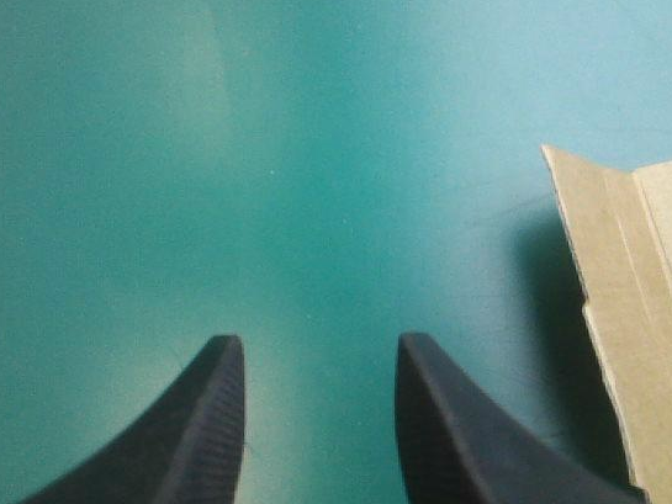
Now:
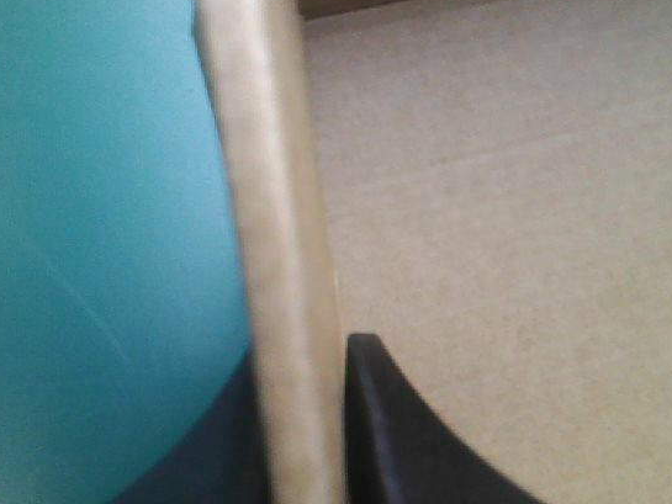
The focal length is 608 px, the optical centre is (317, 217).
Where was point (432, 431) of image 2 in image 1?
on the gripper
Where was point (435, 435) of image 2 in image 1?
on the gripper
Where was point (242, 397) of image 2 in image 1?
on the gripper
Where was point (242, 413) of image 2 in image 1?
on the gripper
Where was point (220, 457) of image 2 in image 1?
on the gripper
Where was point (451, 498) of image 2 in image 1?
on the gripper
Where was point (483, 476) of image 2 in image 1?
on the gripper
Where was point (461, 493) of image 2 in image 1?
on the gripper
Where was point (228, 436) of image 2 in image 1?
on the gripper
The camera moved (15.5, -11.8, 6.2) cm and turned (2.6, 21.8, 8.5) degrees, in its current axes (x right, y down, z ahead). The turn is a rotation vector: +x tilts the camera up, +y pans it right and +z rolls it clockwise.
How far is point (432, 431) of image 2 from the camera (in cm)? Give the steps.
Match in image 1: it moves with the camera, so can't triangulate
Depth ~ 8.2 cm
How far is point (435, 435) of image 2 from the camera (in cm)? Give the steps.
Match in image 1: it moves with the camera, so can't triangulate
Depth ~ 8.1 cm
